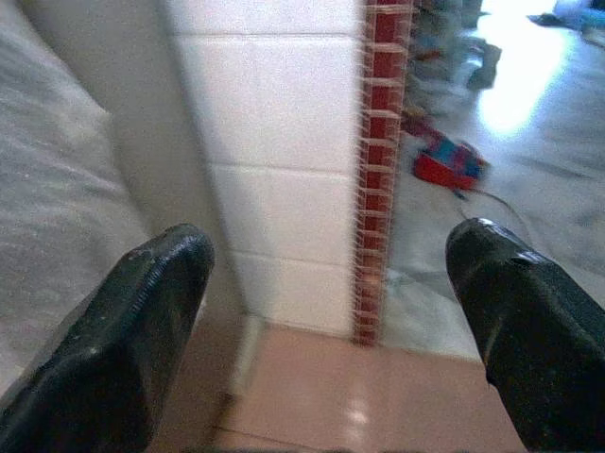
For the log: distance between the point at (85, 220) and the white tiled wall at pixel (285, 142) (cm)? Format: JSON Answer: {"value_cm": 40.9}
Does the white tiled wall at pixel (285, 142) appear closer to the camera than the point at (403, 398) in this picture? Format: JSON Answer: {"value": true}
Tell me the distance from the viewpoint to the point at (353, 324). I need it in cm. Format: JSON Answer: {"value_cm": 90.7}
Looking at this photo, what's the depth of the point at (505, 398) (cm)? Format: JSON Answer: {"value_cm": 7.4}
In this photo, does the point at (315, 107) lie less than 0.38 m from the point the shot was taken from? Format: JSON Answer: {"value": false}
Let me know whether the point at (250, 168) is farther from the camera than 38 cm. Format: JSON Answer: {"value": true}
